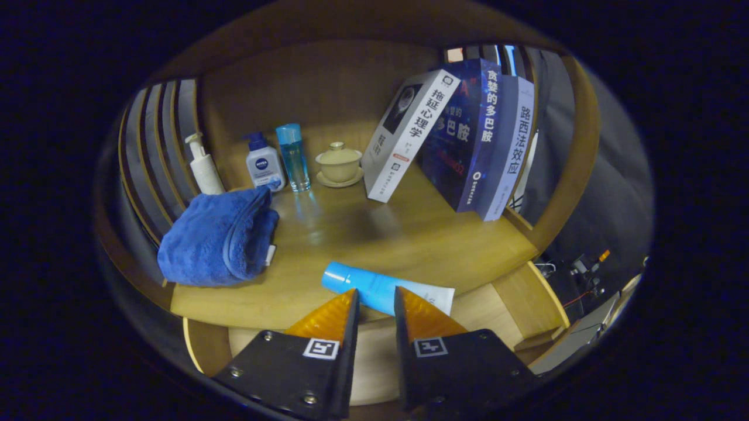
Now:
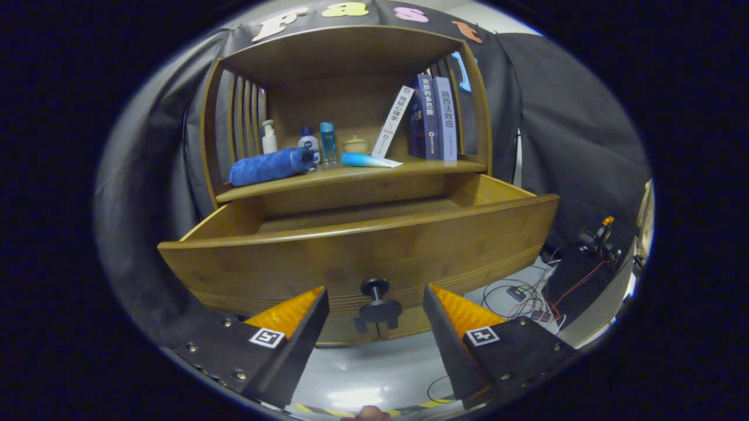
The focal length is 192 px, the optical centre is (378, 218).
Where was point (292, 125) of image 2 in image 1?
[237, 125]
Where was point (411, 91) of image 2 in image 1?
[454, 83]
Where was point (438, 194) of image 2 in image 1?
hidden
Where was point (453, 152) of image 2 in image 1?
[499, 210]
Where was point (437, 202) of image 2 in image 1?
hidden
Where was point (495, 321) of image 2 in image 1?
on the gripper
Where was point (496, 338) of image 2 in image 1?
on the gripper
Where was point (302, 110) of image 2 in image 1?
[251, 99]
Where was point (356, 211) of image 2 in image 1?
hidden
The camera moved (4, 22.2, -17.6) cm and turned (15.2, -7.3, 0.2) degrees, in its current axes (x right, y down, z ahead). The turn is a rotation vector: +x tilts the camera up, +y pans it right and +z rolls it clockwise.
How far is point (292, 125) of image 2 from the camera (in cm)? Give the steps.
In image 1: (237, 125)
Lens distortion: too large to triangulate
Depth by eye ≈ 51.5 cm
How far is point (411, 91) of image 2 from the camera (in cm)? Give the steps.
In image 1: (454, 83)
Lens distortion: too large to triangulate
Depth by eye ≈ 38.6 cm
